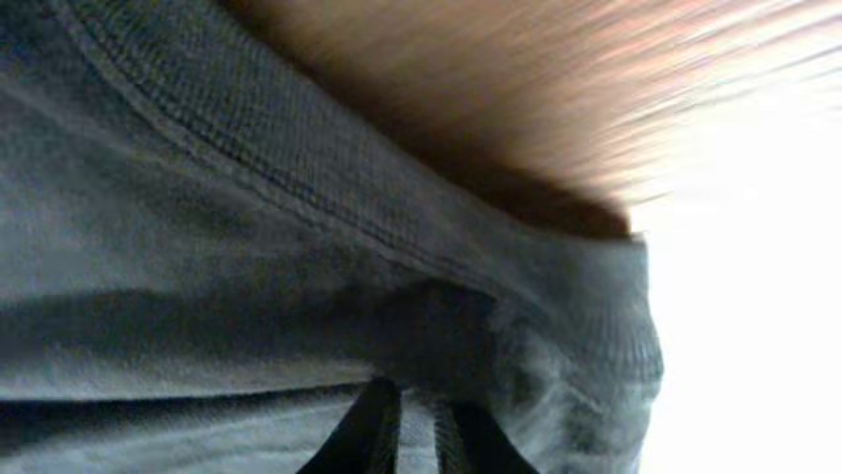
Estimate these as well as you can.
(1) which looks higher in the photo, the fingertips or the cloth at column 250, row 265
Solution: The cloth at column 250, row 265 is higher in the photo.
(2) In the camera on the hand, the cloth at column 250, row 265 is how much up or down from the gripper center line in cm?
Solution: You need 3.0 cm up.
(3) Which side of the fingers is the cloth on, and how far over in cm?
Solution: 3.3 cm to the left, approximately.
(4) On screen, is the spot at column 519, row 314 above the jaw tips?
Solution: Yes.
